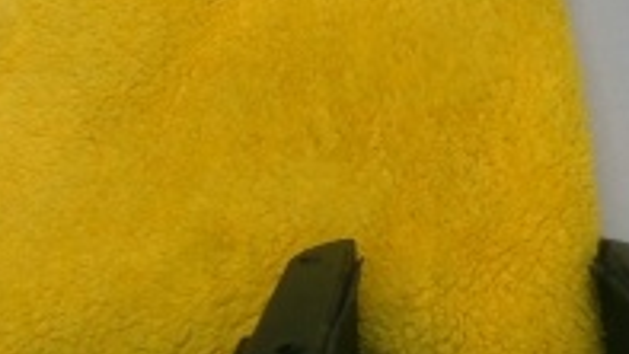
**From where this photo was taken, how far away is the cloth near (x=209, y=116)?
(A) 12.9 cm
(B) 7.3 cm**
A

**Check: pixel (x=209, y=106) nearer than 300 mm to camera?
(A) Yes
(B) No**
A

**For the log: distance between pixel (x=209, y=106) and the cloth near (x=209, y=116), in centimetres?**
0.2 cm

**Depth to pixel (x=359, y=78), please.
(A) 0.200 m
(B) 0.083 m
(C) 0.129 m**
C

